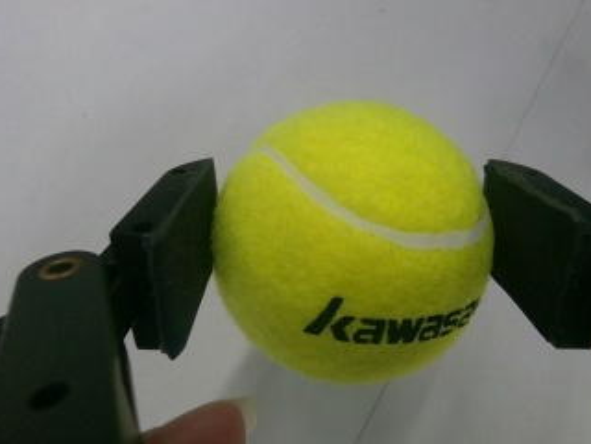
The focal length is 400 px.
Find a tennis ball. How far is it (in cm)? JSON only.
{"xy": [351, 243], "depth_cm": 6.4}
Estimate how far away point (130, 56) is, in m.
0.217
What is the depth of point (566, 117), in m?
0.231
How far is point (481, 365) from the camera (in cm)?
16.6
